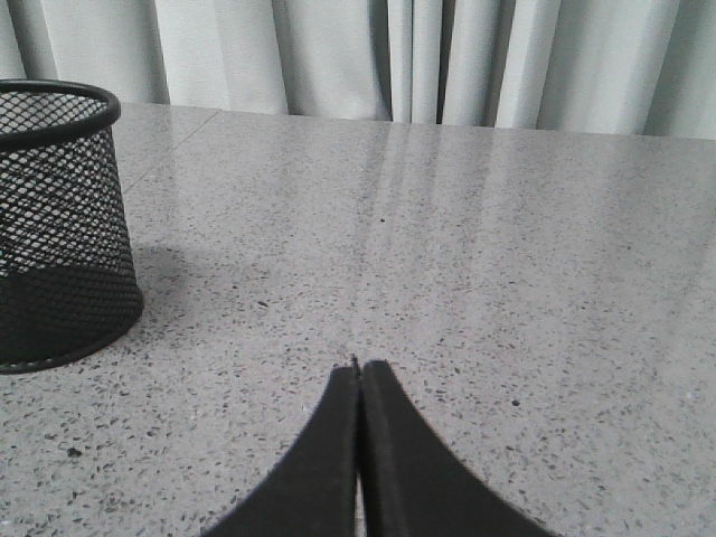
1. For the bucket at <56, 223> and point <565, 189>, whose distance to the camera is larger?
Point <565, 189>
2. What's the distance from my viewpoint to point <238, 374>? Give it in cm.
22.5 centimetres
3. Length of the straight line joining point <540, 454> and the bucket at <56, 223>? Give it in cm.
19.4 centimetres
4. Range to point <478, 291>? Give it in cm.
29.2 centimetres
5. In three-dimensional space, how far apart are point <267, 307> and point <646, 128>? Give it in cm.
52.9 centimetres
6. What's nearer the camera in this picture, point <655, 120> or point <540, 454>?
Point <540, 454>
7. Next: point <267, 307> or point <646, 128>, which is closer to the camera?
Point <267, 307>
